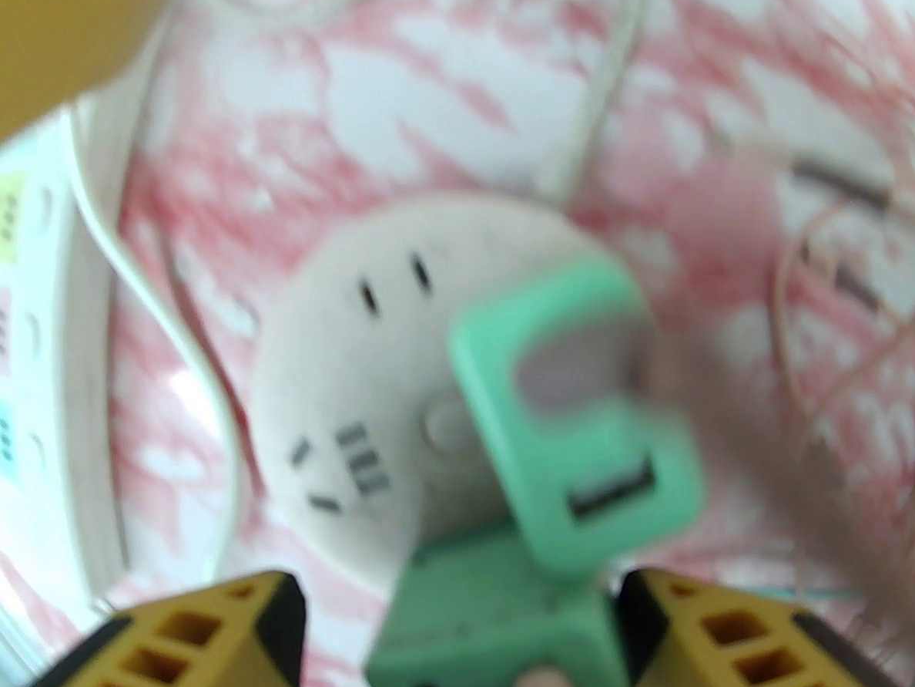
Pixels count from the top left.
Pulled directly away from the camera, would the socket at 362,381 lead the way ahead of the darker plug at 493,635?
Yes.

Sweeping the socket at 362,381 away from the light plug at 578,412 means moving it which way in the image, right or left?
Left.

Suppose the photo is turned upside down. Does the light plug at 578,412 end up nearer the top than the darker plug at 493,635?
No.

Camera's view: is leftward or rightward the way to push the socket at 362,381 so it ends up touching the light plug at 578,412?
Rightward.

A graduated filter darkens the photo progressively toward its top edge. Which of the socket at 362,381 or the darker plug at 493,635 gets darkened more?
The socket.

